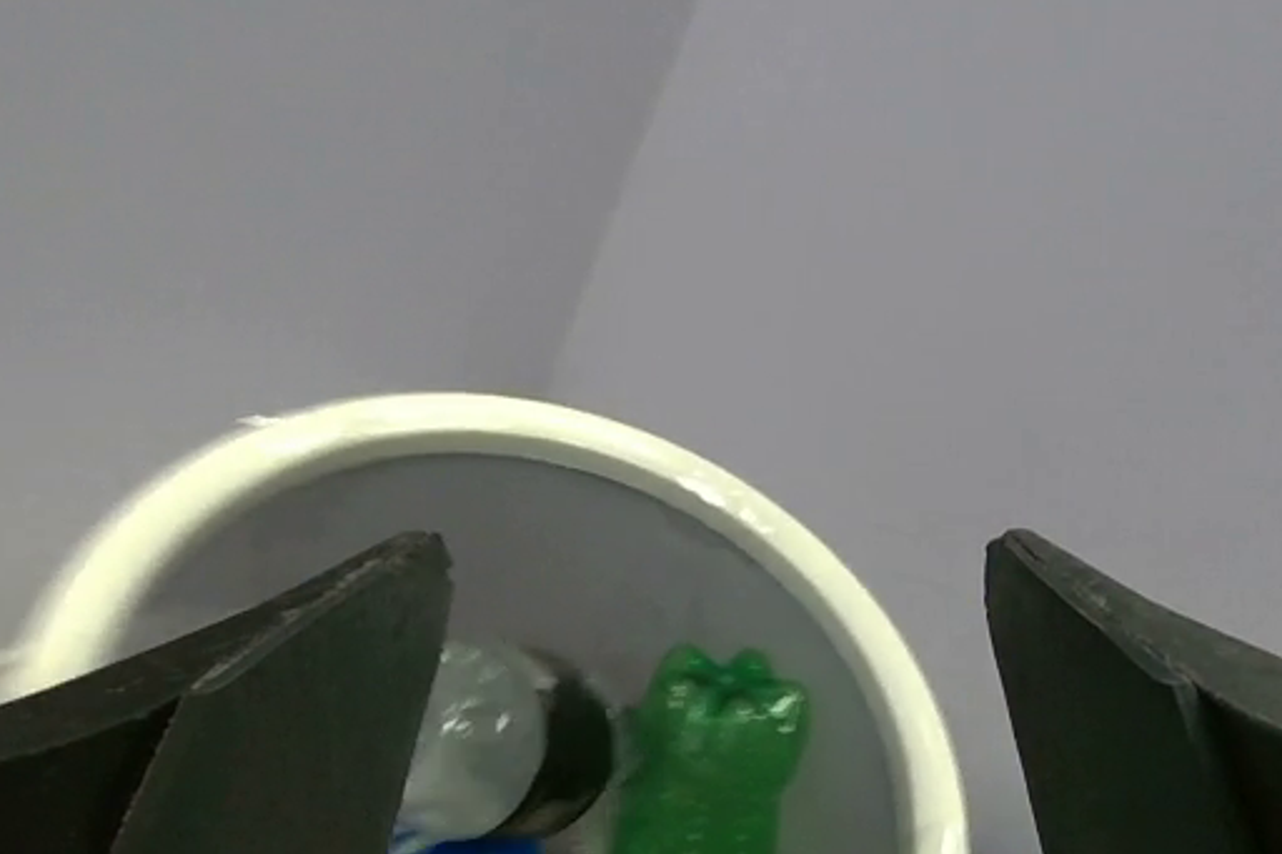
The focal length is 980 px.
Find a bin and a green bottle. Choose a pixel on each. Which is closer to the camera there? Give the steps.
Bin: at (604, 547), depth: about 38.5 cm
Green bottle: at (722, 727), depth: about 33.4 cm
Comparison: 33.4 < 38.5
Closer to the camera: green bottle
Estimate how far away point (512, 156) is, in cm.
54.5
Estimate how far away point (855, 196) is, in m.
0.56
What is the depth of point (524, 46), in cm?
49.8
